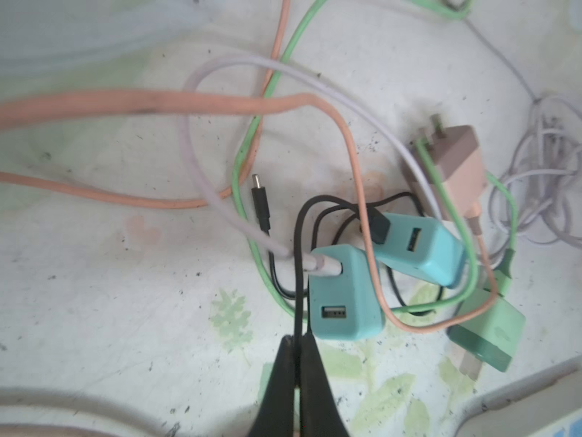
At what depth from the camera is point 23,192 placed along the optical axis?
11.1 cm

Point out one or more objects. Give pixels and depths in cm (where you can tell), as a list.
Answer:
- green charger (491, 332): 17.4 cm
- pink charger (456, 170): 14.6 cm
- thin black cable (296, 265)

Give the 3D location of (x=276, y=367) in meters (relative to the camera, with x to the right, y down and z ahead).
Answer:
(-0.004, 0.044, 0.079)

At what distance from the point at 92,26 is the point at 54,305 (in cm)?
12.1

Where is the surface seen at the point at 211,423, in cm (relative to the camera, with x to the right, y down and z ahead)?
(-4.5, 11.0, 14.7)

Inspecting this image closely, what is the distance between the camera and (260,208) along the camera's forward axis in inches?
5.40

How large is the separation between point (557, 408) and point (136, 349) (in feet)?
1.147

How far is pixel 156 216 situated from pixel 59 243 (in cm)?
4.1

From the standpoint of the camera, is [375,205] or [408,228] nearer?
[408,228]

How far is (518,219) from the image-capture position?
0.693 ft

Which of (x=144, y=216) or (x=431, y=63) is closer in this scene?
(x=144, y=216)

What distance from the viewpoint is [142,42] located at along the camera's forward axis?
118mm

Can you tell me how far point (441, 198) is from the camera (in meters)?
0.147

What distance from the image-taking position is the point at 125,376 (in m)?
0.131

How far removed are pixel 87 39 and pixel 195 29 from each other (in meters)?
0.048

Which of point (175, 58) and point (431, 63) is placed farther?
point (431, 63)

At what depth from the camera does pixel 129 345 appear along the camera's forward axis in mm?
130

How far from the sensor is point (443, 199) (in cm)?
14.6
